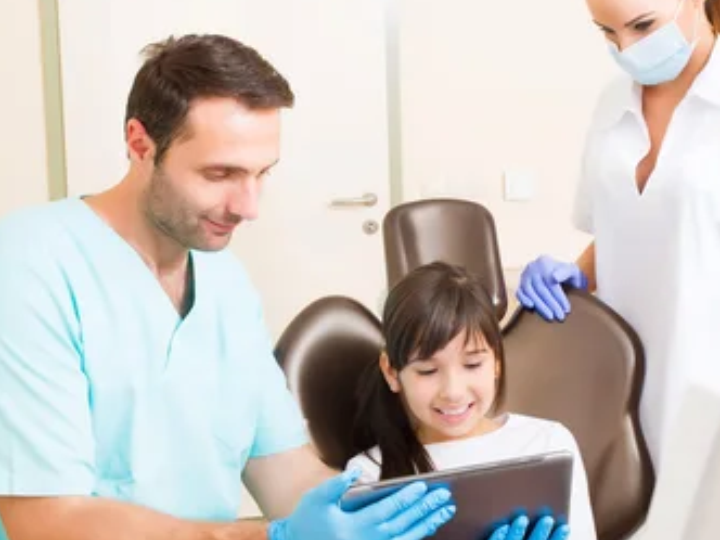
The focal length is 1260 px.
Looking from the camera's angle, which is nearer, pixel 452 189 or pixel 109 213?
pixel 109 213

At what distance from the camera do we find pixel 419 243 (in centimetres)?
202

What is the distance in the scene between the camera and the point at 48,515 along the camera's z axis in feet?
4.36

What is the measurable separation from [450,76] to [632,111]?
1.73 meters

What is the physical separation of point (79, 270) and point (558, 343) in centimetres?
72

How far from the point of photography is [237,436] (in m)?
1.55

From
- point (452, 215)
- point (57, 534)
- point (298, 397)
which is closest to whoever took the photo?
point (57, 534)

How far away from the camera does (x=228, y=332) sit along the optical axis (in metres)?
1.56

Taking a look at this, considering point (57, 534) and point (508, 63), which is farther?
point (508, 63)

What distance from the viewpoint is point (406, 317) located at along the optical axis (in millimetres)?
1691

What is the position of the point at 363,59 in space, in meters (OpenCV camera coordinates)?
(0.01, -0.59, 3.53)

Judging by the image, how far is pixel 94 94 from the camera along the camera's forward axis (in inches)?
137

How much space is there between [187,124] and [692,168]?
27.8 inches

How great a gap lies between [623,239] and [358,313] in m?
0.40

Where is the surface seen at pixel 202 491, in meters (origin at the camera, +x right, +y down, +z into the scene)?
(-0.18, 0.26, 1.50)

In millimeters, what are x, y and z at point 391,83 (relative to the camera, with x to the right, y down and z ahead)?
(89, -529, 3546)

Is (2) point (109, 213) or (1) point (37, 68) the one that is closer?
(2) point (109, 213)

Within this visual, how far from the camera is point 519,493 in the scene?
1.26 metres

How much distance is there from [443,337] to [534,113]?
6.58ft

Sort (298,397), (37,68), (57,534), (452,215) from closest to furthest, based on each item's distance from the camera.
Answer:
(57,534), (298,397), (452,215), (37,68)

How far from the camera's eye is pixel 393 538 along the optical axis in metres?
1.20

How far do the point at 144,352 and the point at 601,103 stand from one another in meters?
0.87

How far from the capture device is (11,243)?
4.58ft
